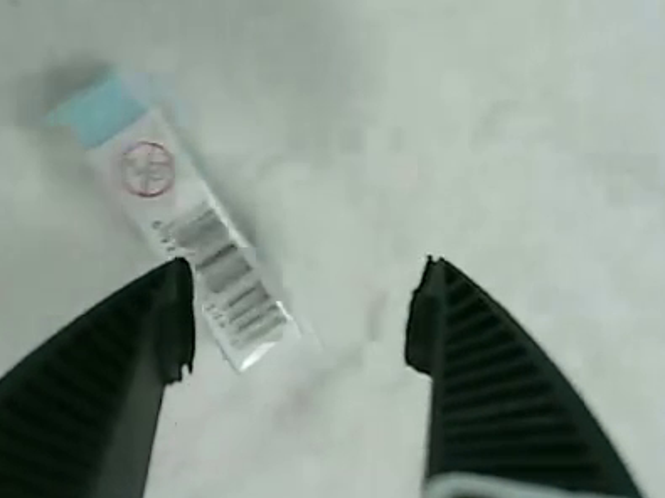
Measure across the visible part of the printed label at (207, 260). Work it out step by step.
Actual size ≈ 5.8 cm
Edge pixels: (121, 131), (267, 349)
Size in the image = sqrt((267 - 121)^2 + (349 - 131)^2) = 262 px
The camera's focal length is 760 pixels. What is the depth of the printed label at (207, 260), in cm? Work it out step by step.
Depth = focal length * actual size / size in the image = 760 * 5.8 / 262 = 16.8 cm
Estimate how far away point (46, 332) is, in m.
0.173
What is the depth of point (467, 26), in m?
0.166
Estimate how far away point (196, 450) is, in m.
0.183
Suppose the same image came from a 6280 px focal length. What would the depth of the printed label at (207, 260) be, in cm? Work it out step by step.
Depth = focal length * actual size / size in the image = 6280 * 5.8 / 262 = 139.0 cm
